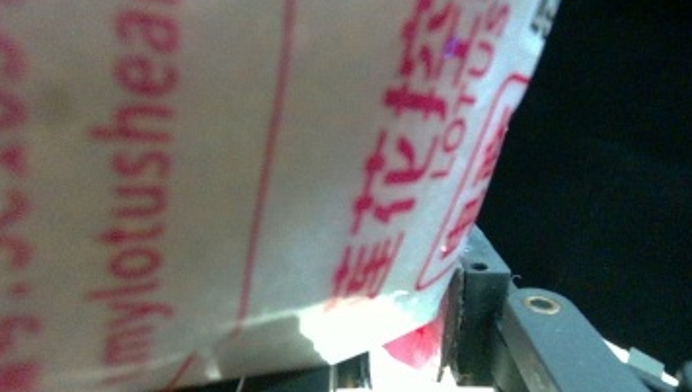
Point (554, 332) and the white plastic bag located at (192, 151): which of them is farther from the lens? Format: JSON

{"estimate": "point (554, 332)"}

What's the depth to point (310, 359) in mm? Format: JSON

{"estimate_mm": 61}

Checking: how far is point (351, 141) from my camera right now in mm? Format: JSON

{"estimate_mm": 47}

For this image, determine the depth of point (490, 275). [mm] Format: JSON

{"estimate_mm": 76}

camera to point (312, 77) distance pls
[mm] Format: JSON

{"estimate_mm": 42}

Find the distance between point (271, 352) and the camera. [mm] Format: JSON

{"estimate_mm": 58}

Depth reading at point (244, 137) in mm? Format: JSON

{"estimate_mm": 42}

